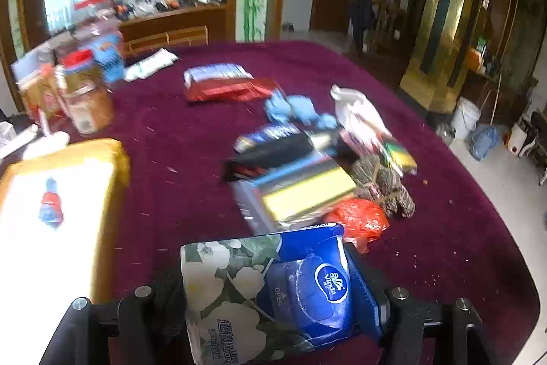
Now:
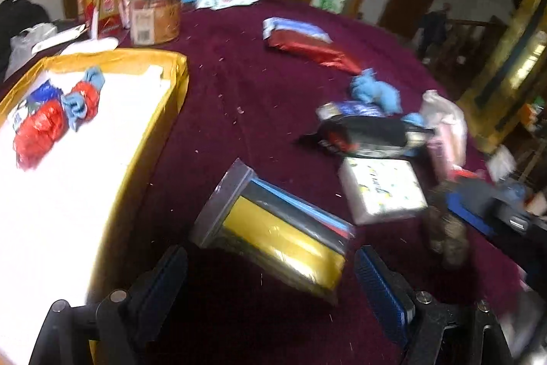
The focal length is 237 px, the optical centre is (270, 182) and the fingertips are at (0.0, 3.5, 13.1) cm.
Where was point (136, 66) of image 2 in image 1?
[84, 158]
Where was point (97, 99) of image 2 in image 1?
[60, 204]
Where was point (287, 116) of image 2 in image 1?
[210, 161]
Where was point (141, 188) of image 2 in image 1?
[111, 252]
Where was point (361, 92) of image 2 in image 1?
[273, 114]
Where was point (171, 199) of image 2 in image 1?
[133, 256]
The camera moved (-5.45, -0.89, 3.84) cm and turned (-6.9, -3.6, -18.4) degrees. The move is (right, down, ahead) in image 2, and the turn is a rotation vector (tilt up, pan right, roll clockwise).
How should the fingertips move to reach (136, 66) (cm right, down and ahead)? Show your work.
Same point in image 1: (84, 158)
Lens distortion: too large to triangulate
Estimated depth ≈ 19.7 cm
Right of the camera ≈ -14.1 cm
Down from the camera ≈ -12.1 cm
From the fingertips = (right, down, depth) − fingertips = (-14.1, -12.1, 19.7) − (0.0, 3.5, 13.1) = (-14.1, -15.6, 6.6) cm
Would closing now pinch that exact spot? no
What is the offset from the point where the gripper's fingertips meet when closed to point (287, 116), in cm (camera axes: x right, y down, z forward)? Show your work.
Same point in image 1: (210, 161)
Lens distortion: small
With the camera's turn undone = (210, 161) rotated by (6.9, 3.6, 18.4) degrees = (239, 117)
Parallax in x = 239 − 287 = -48 px
Pixels from centre = 239 − 270 = -31 px
Depth = (focal length × move right − pixels from centre × move ahead) / parallax = (237 × (-5.45) − (-31) × 3.84) / (-48) = (-1291.65 − (-119.04)) / (-48) = -1172.61 / (-48) = 24.4 cm
Right of the camera = (x − centre x) × depth / focal length = (287 − 270) × 24.4 / 237 = 1.8 cm
Down from the camera = (y − centre y) × depth / focal length = (116 − 182) × 24.4 / 237 = -6.8 cm
From the fingertips = (right, down, depth) − fingertips = (1.8, -6.8, 24.4) − (0.0, 3.5, 13.1) = (1.8, -10.3, 11.3) cm
Would closing now pinch that exact spot? no
